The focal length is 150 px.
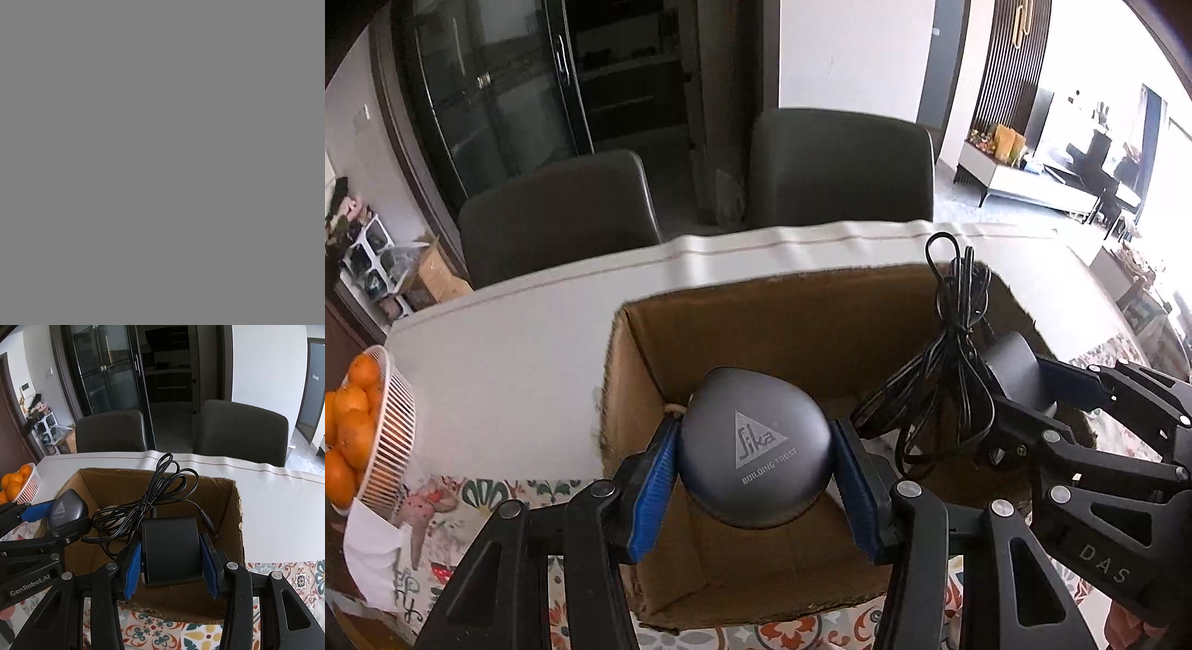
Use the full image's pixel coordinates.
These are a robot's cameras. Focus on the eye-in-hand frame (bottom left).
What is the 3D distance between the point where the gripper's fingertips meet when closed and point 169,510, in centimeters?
10.2

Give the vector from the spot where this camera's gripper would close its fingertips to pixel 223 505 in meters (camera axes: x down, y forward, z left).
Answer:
(-0.023, 0.055, -0.068)

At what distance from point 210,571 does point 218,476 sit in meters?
0.34

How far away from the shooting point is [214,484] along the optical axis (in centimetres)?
16.7

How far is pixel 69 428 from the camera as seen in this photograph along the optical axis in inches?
56.55

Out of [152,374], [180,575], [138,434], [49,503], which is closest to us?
[180,575]

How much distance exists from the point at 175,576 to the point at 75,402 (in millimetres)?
1828

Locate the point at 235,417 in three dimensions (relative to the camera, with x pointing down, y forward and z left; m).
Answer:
(-0.269, 0.495, -0.269)

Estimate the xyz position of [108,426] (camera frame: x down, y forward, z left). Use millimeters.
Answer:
(-237, 534, 209)

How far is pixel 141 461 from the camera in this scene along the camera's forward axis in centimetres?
45.7

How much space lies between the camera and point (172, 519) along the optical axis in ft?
0.36

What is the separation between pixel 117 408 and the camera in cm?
138.1

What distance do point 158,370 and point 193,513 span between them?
313.5 cm

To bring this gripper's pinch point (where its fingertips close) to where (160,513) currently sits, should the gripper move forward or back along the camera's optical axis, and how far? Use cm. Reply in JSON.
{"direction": "forward", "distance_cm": 11.4}

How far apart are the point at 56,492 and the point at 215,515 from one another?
1.623ft

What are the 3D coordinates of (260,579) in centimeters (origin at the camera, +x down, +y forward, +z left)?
(5.0, 6.1, -5.3)

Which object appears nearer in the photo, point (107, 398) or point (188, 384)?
point (107, 398)

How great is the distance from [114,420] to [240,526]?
1.790 feet

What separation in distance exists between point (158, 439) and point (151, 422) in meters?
0.47

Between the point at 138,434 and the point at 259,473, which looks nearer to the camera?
the point at 259,473

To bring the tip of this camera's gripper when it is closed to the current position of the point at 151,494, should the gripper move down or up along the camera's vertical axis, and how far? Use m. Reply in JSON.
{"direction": "up", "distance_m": 0.039}

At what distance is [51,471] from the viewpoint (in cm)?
53.2

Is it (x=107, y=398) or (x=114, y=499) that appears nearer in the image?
(x=114, y=499)

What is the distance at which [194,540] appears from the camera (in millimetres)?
102

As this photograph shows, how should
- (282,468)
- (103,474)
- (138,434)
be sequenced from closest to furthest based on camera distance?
(103,474), (282,468), (138,434)

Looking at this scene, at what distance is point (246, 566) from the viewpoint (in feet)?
0.72

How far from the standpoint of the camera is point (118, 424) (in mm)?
519
